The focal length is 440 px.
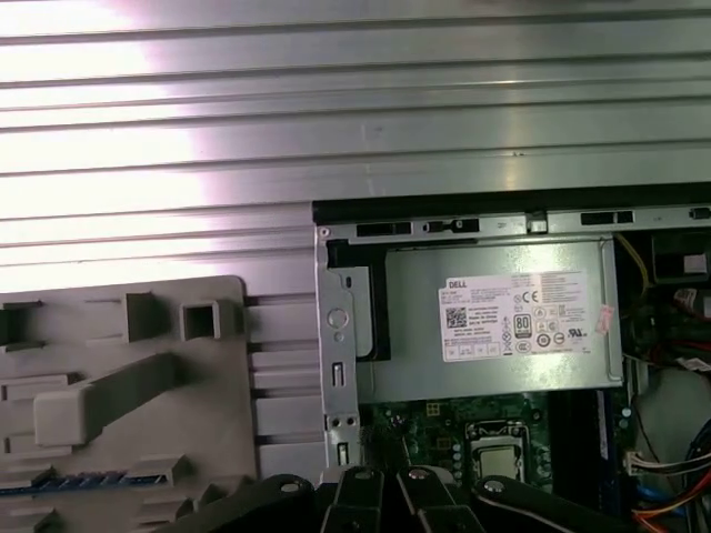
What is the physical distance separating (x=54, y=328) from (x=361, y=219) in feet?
1.004

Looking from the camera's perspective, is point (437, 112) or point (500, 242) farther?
point (437, 112)

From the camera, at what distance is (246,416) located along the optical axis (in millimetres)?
369

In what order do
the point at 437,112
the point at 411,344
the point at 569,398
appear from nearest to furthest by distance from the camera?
the point at 411,344 < the point at 569,398 < the point at 437,112

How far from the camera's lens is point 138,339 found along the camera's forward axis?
343 millimetres

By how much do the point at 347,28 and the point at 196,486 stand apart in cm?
41.7

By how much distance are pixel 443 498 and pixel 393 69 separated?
1.204ft

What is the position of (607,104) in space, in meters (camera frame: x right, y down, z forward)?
(0.228, -0.151, 0.392)

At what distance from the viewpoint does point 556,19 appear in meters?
0.392

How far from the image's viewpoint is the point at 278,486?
109 mm

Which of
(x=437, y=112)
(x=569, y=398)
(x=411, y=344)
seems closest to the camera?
(x=411, y=344)

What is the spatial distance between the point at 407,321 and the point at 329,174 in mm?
200

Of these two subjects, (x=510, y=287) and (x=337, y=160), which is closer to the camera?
(x=510, y=287)

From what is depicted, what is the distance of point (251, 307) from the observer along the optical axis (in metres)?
0.378

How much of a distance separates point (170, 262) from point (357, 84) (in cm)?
22.5

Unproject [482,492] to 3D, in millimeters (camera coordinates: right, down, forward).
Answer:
(33, 56, 112)

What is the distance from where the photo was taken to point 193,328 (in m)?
0.344

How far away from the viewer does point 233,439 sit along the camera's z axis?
1.207 feet

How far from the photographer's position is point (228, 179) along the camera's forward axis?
0.381 m

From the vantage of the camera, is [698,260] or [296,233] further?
[296,233]

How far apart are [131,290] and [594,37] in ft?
1.527

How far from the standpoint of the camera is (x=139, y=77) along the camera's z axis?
1.259ft

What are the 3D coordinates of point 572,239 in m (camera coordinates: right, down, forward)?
(0.113, -0.017, 0.226)
